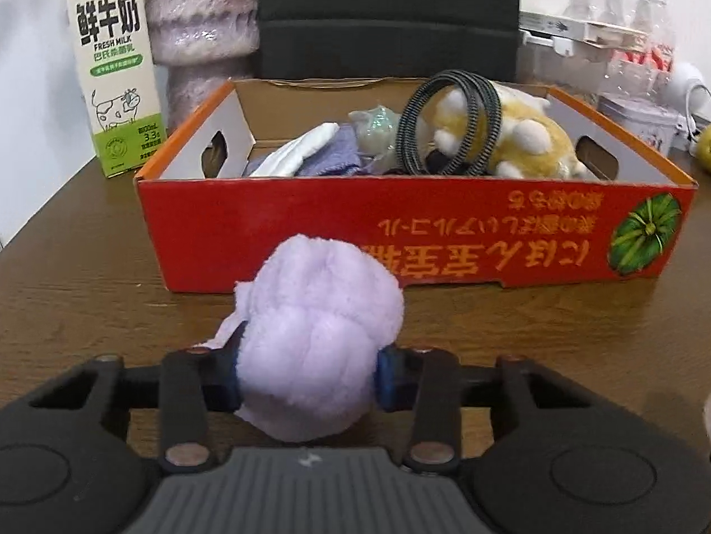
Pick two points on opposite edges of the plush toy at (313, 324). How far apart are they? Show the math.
Physical size ≈ 6.2 cm
Edge pixels: (260, 429), (354, 246)
Size in the image = √((354 - 260)² + (429 - 246)²) = 206 px
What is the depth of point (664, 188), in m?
0.17
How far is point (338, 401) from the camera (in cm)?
10.5
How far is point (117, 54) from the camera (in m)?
0.33
